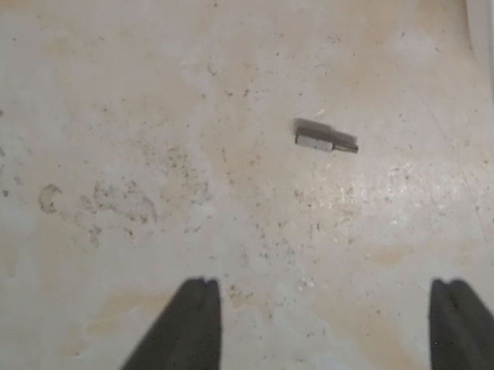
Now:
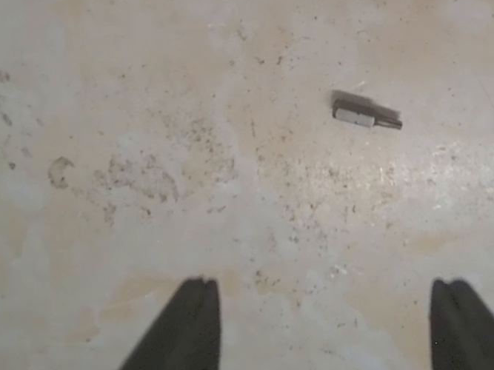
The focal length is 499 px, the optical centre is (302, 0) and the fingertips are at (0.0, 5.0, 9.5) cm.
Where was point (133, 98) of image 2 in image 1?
[115, 129]
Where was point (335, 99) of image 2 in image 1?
[297, 126]
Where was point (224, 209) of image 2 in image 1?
[199, 229]
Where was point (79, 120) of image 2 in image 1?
[66, 150]
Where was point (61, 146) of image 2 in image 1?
[49, 174]
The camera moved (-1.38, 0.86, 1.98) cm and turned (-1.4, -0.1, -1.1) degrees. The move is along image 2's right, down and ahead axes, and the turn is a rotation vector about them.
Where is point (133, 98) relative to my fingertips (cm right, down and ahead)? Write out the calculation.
Match in image 1: (115, 129)
Lens distortion: small
Corrected for the turn = (115, 129) rotated by (1.4, 0.1, 1.1) degrees = (115, 112)
Disparity in x = 115 - 133 = -18 px
Pixels from centre = 115 - 302 = -187 px
Depth = (focal length * move right - pixels from centre * move ahead) / disparity = (499 * (-1.38) - (-187) * 1.98) / (-18) = (-688.62 - (-370.26)) / (-18) = -318.36 / (-18) = 17.7 cm
Right of the camera: about -6.0 cm
Down from the camera: about 3.3 cm
From the fingertips = (right, down, depth) - fingertips = (-6.0, 3.3, 17.7) - (0.0, 5.0, 9.5) = (-6.0, -1.7, 8.2) cm
Between the fingers? no
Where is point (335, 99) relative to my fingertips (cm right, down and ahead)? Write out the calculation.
Match in image 1: (297, 126)
Lens distortion: small
Corrected for the turn = (297, 126) rotated by (1.4, 0.1, 1.1) degrees = (296, 113)
Disparity in x = 296 - 335 = -39 px
Pixels from centre = 296 - 302 = -6 px
Depth = (focal length * move right - pixels from centre * move ahead) / disparity = (499 * (-1.38) - (-6) * 1.98) / (-39) = (-688.62 - (-11.88)) / (-39) = -676.74 / (-39) = 17.4 cm
Right of the camera: about 1.1 cm
Down from the camera: about 3.2 cm
From the fingertips = (right, down, depth) - fingertips = (1.1, 3.2, 17.4) - (0.0, 5.0, 9.5) = (1.1, -1.8, 7.9) cm
Between the fingers? no
